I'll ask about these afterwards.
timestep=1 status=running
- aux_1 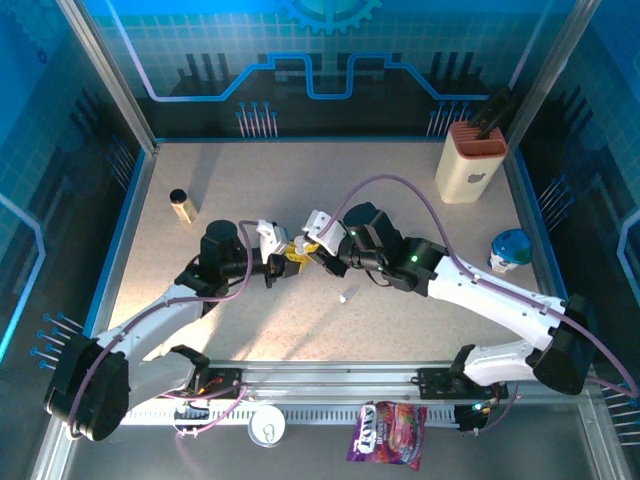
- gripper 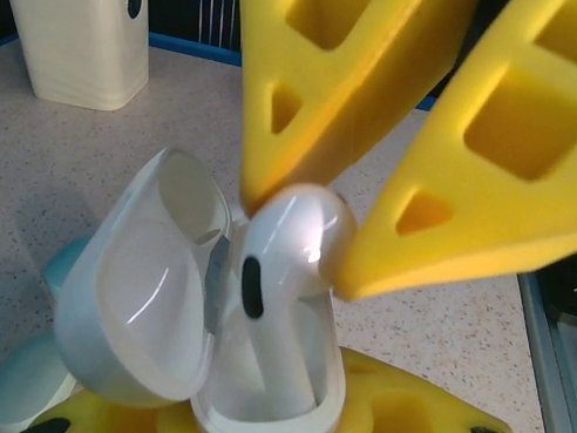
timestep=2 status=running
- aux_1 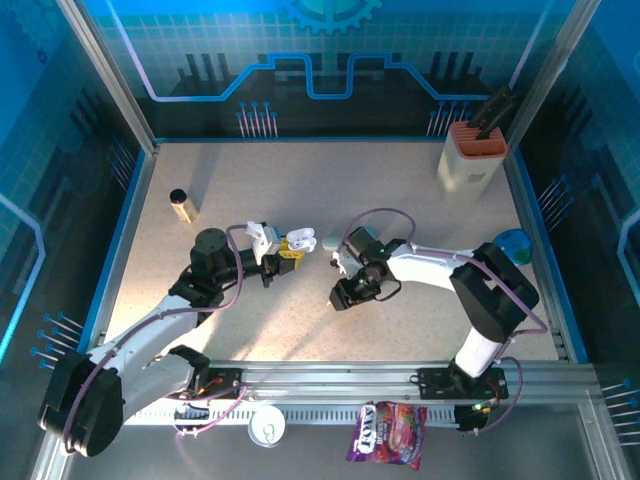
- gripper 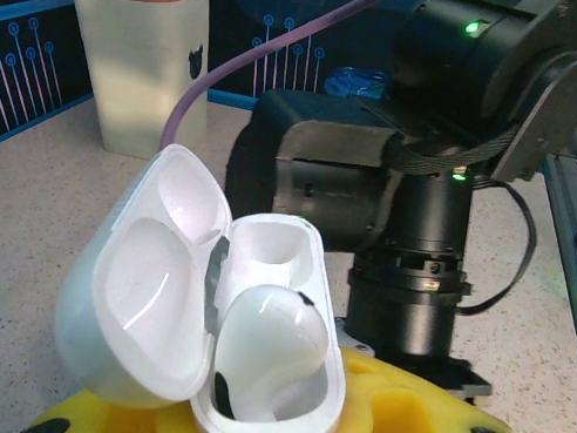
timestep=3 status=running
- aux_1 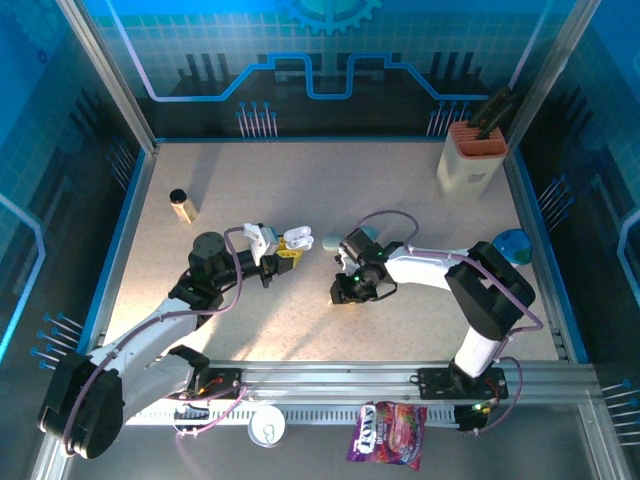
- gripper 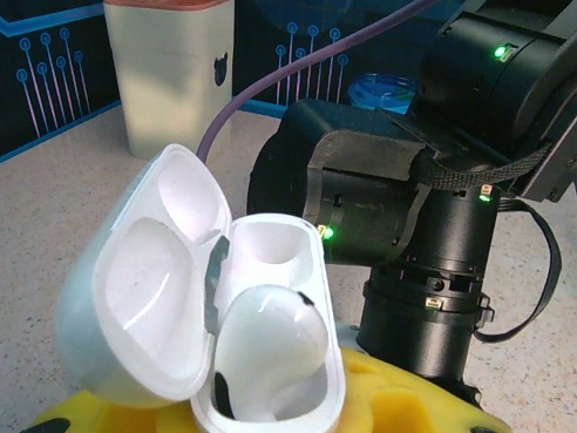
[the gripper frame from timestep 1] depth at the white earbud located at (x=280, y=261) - 56 millimeters
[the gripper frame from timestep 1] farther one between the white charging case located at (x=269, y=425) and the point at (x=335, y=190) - The point at (x=335, y=190)
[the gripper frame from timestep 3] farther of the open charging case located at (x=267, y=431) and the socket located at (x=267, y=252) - The socket
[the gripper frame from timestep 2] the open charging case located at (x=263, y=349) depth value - 60 millimeters
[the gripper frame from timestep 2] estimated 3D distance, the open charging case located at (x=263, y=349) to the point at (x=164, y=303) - 15 millimeters
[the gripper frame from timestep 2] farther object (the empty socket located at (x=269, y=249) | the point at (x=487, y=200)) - The point at (x=487, y=200)
